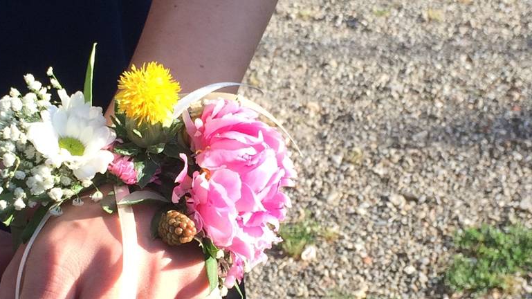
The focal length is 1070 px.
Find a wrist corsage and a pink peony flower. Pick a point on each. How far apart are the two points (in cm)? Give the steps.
Wrist corsage: at (140, 162), depth ~ 49.7 cm
Pink peony flower: at (236, 182), depth ~ 48.6 cm
Difference in the image plane ~ 4.5 cm
Depth difference = 49.7 - 48.6 = 1.1 cm
Total distance = sqrt(difference in the image plane**2 + depth difference**2) = sqrt(4.5**2 + 1.1**2) = 4.6 cm
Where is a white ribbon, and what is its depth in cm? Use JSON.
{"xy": [126, 275], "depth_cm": 47.0}
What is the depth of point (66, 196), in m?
0.49
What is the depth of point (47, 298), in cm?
47.1
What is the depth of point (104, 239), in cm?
48.2
